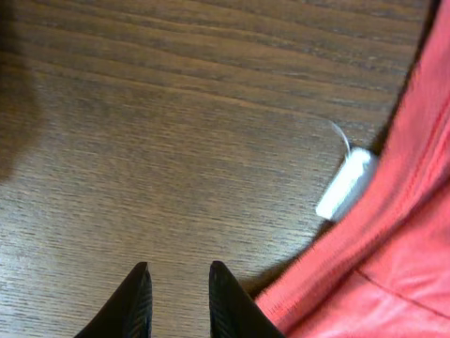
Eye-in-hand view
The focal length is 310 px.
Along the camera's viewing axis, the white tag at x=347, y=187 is 5in out.
